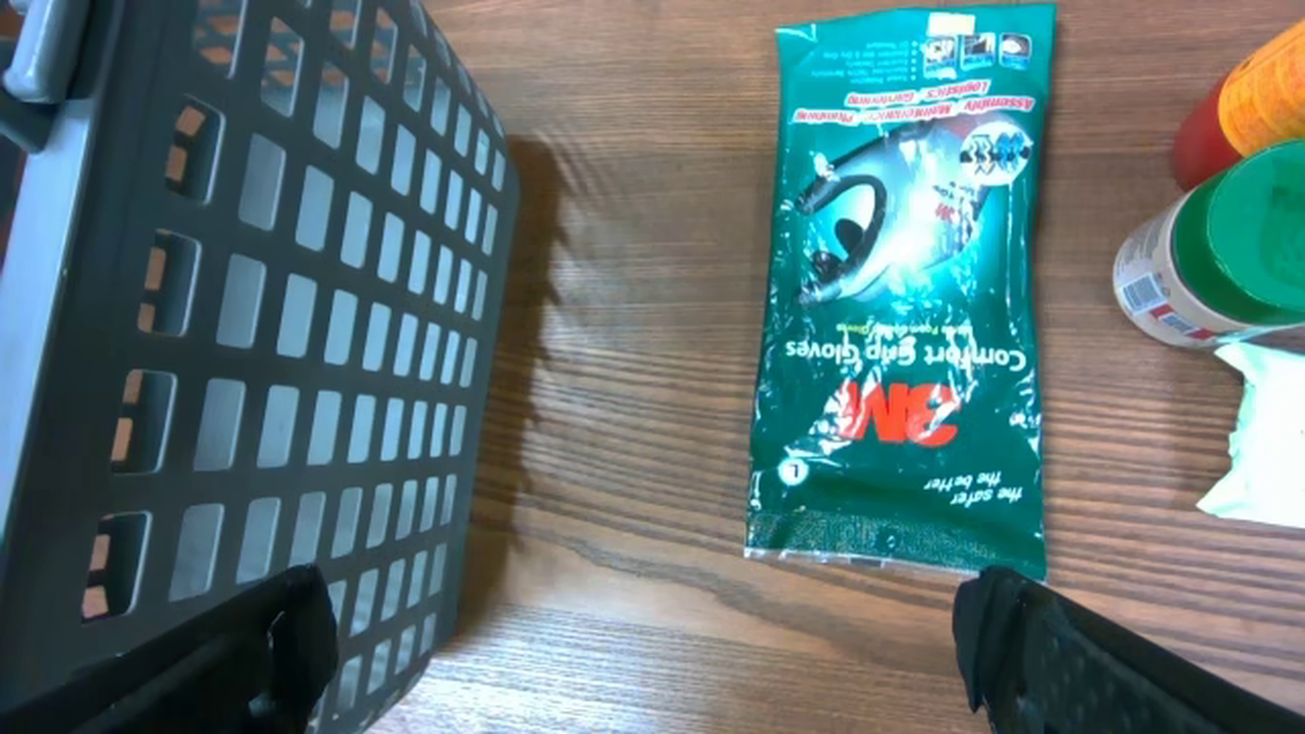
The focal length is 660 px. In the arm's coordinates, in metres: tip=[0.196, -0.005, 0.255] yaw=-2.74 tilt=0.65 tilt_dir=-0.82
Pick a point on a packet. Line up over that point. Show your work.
Packet: pixel (900, 404)
Spot straight below the gripper: (774, 505)
Gap right in the picture ≈ 0.063 m
Gap up in the picture ≈ 0.050 m
Picture right, in the arm's axes = (cos(yaw), sin(yaw)) = (cos(-2.74), sin(-2.74)) = (-0.920, -0.391)
Picture up, in the arm's axes = (-sin(yaw), cos(yaw)) = (0.391, -0.920)
Move = gap right × picture right + gap up × picture up = 0.063 × (-0.920, -0.391) + 0.050 × (0.391, -0.920) = (-0.038, -0.071) m
Target = tip + move = (0.196, -0.005) + (-0.038, -0.071) = (0.158, -0.076) m
Length of the move = √((-0.038)² + (-0.071)²) = 0.081 m
Lined up already (within 0.02 m)? 0.081 ≥ 0.02, so no
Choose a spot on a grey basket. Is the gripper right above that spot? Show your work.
Grey basket: pixel (251, 276)
Spot straight below the gripper: (774, 505)
Gap right in the picture ≈ -0.136 m
Gap up in the picture ≈ 0.073 m
Picture right, in the arm's axes = (cos(yaw), sin(yaw)) = (cos(-2.74), sin(-2.74)) = (-0.920, -0.391)
Picture up, in the arm's axes = (-sin(yaw), cos(yaw)) = (0.391, -0.920)
Move = gap right × picture right + gap up × picture up = -0.136 × (-0.920, -0.391) + 0.073 × (0.391, -0.920) = (0.154, -0.014) m
Target = tip + move = (0.196, -0.005) + (0.154, -0.014) = (0.350, -0.019) m
Length of the move = √(0.154² + (-0.014)²) = 0.155 m
Lined up (within 0.02 m)? 0.155 ≥ 0.02, so no
